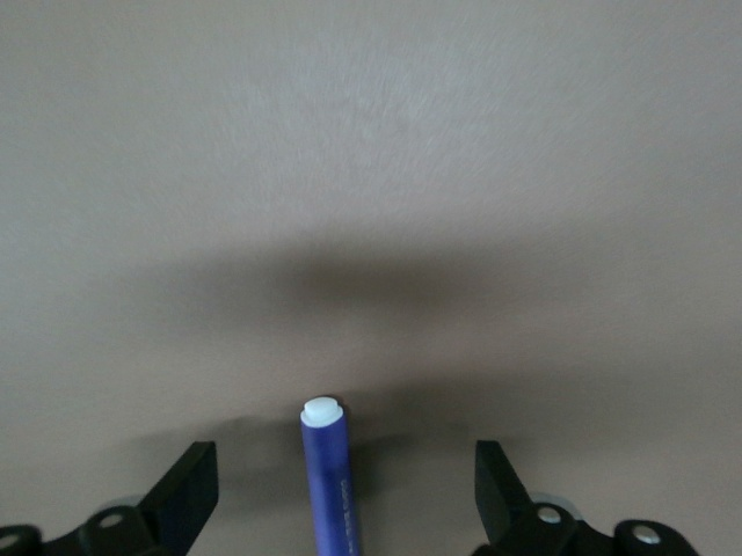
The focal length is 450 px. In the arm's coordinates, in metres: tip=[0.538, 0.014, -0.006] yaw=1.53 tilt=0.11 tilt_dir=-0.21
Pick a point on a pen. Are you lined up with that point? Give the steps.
Pen: pixel (327, 480)
Where the gripper would land: (346, 452)
Error right in the image ≈ -0.006 m
Error up in the image ≈ -0.003 m
Image right, in the arm's axes = (cos(yaw), sin(yaw)) = (cos(1.53), sin(1.53)) = (0.041, 0.999)
Image up, in the arm's axes = (-sin(yaw), cos(yaw)) = (-0.999, 0.041)
Move = error right * image right + error up * image up = -0.006 * (0.041, 0.999) + (-0.003) * (-0.999, 0.041) = (0.003, -0.006) m
New position = tip + move = (0.538, 0.014) + (0.003, -0.006) = (0.541, 0.008) m
Distance to move = sqrt(0.003^2 + (-0.006)^2) = 0.007 m
Lined up (within 0.02 m)? 0.007 < 0.02, so yes
